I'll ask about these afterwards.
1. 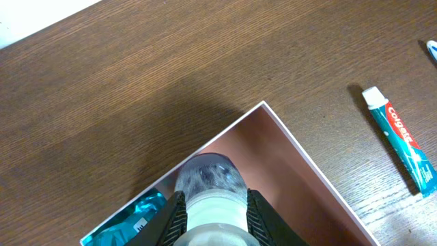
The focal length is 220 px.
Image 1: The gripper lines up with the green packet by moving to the left.
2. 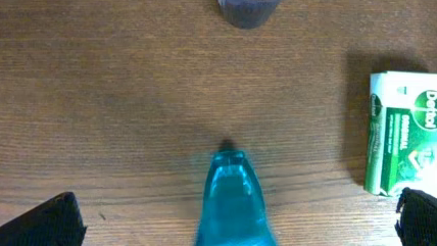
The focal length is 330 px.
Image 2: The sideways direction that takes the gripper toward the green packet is right.
